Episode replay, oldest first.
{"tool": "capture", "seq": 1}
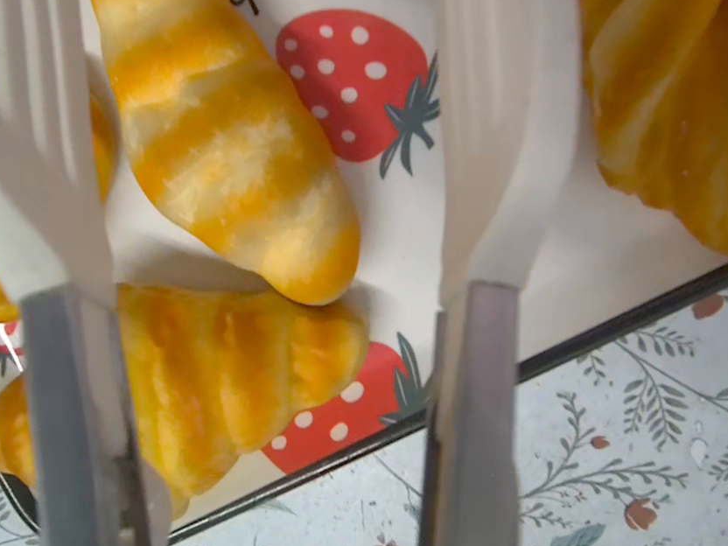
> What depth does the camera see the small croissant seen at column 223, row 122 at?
It's 178 mm away.
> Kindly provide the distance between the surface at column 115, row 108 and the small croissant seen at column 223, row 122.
~60 mm
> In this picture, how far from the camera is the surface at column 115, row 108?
The depth is 209 mm.
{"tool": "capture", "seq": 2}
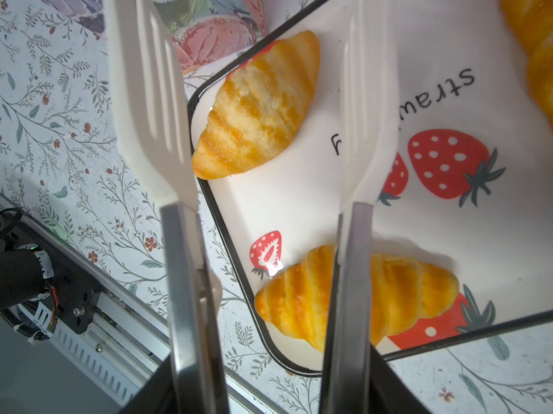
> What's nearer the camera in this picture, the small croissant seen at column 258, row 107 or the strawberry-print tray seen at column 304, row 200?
The small croissant is closer to the camera.
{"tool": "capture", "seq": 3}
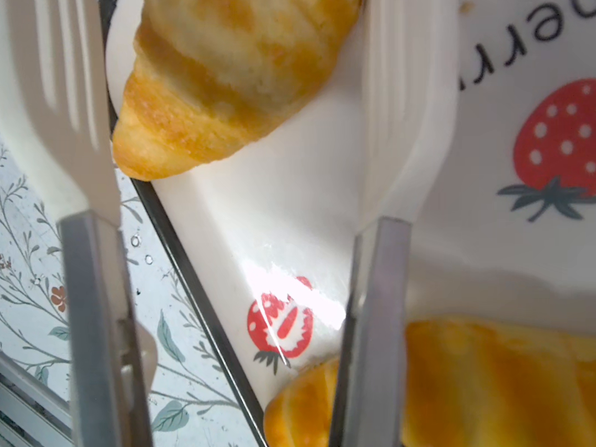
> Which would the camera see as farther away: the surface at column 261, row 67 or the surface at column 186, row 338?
The surface at column 186, row 338 is the more distant one.
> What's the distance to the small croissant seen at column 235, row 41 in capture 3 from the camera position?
That's 108 mm.
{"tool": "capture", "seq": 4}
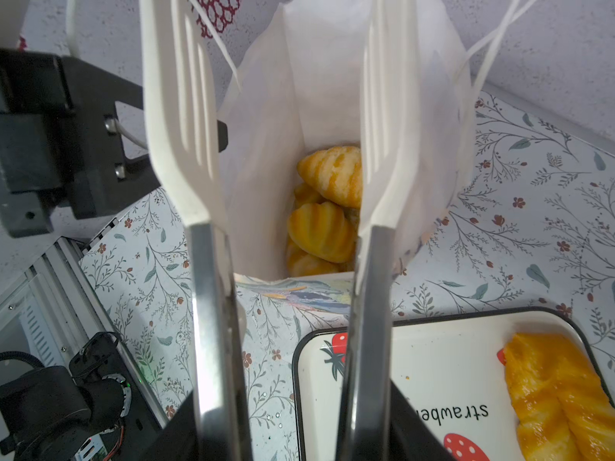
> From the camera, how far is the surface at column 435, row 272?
It's roughly 379 mm from the lens.
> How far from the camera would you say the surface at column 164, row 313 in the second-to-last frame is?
Close to 192 mm.
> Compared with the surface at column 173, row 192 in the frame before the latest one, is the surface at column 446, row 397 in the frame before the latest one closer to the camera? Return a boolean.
True
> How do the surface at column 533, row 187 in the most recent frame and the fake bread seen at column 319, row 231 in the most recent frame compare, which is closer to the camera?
The fake bread seen at column 319, row 231 in the most recent frame, I think.
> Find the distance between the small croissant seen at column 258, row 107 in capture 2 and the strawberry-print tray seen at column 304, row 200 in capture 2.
Looks like 84 mm.
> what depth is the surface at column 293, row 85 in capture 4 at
The depth is 258 mm.
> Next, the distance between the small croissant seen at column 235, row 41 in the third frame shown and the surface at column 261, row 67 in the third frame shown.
The distance is about 11 mm.
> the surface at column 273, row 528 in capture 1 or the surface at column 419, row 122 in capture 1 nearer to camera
It's the surface at column 419, row 122 in capture 1.
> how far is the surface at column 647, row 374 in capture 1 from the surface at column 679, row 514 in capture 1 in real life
Close to 55 mm.
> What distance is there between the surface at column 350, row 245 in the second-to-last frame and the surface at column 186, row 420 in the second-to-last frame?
It's about 133 mm.
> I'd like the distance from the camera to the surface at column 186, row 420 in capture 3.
Somewhere near 202 mm.
